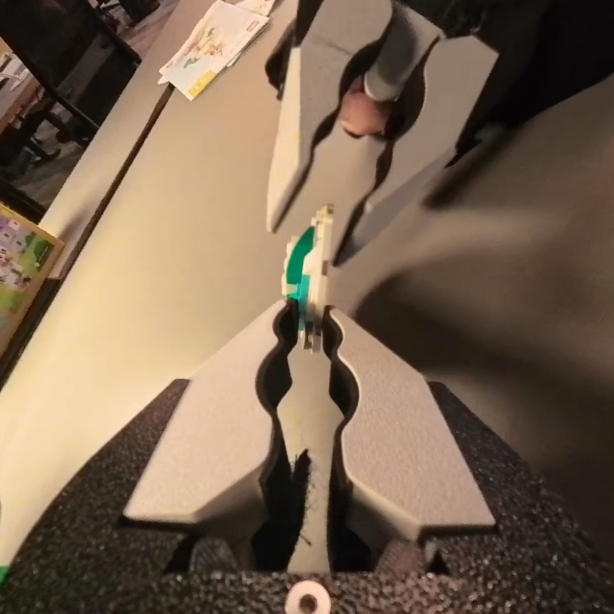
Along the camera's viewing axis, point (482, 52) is 6.2 in out.
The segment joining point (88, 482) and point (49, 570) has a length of 0.6 in.
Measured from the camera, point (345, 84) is 6.1 in away.
